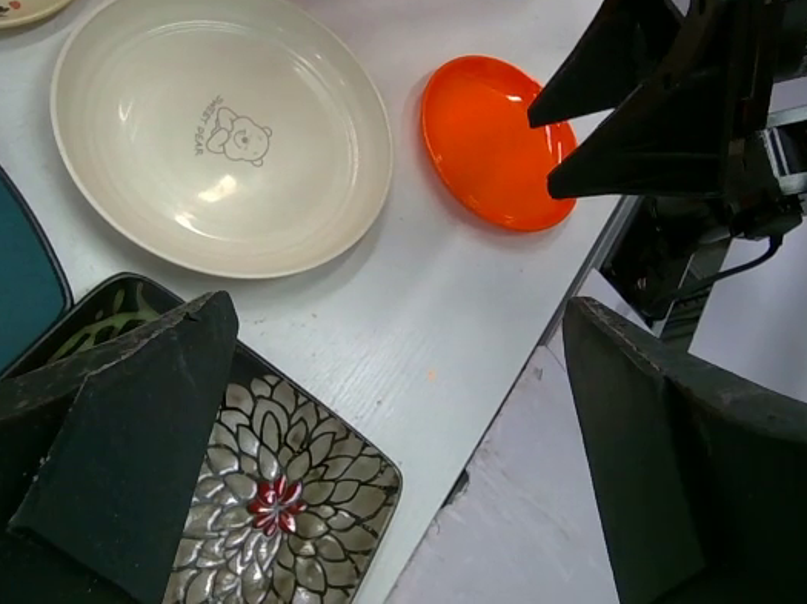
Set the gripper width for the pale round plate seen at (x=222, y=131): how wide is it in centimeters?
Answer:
19.8 cm
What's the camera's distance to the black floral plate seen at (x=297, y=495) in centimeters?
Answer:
31.4 cm
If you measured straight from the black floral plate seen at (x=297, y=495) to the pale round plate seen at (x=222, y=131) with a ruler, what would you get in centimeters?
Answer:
21.8 cm
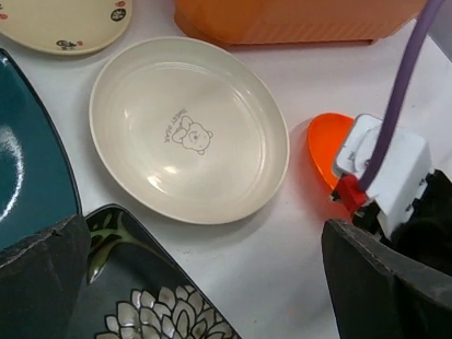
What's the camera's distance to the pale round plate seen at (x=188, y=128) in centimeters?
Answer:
43.0 cm
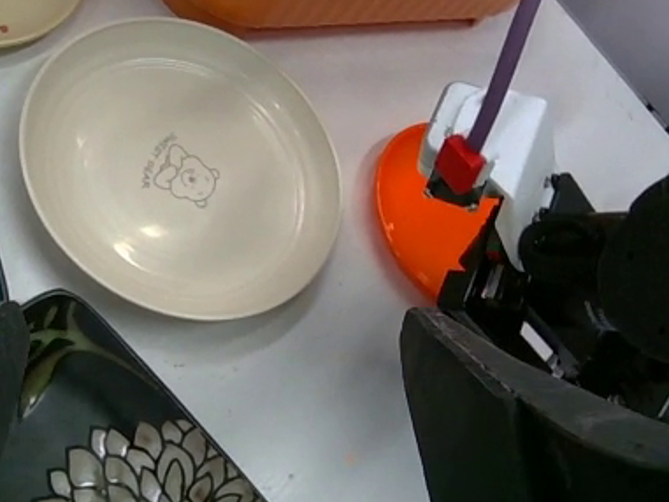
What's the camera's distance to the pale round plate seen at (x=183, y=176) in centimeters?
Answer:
42.5 cm
